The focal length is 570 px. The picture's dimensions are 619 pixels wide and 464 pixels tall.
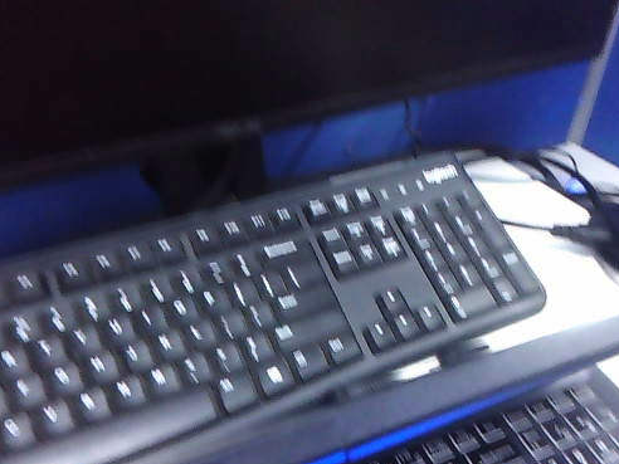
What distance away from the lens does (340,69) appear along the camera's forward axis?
13.68 inches

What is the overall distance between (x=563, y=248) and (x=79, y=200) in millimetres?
390

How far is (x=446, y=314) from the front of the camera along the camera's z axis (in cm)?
37.8

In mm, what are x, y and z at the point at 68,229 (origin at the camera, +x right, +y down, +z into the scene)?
(-190, -2, 461)

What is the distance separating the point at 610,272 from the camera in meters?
0.44

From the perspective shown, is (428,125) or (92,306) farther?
(428,125)

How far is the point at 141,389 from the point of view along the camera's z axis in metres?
0.32

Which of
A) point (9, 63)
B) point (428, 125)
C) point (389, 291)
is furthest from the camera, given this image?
point (428, 125)

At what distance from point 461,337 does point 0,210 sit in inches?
13.44

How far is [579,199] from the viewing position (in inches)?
20.93

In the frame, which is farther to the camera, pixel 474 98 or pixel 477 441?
pixel 474 98

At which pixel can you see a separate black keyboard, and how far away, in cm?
[234, 314], 35.0 cm

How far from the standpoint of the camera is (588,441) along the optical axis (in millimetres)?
309

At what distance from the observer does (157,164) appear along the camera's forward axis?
0.38 meters

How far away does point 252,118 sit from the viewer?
0.34m

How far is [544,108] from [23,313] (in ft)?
1.95

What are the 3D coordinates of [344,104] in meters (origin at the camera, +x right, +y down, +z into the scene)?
(0.022, -0.080, 0.364)

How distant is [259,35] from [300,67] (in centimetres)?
3.2
